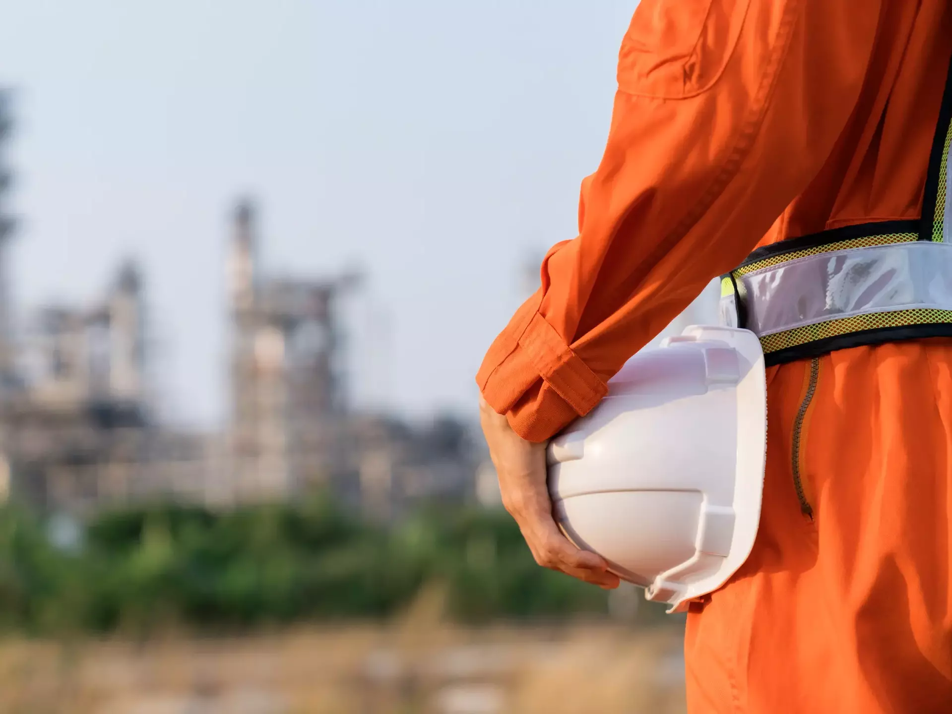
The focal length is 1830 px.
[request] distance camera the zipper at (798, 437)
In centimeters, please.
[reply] Roughly 159.1 cm.
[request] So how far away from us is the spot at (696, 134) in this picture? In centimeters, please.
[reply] Roughly 153.4 cm.
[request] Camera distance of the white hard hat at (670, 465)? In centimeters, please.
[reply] Roughly 163.0 cm.
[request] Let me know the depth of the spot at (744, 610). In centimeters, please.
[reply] Roughly 159.8 cm.
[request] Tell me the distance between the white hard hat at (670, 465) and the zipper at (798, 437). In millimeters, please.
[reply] Roughly 117 mm.
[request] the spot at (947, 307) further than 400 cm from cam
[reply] No.
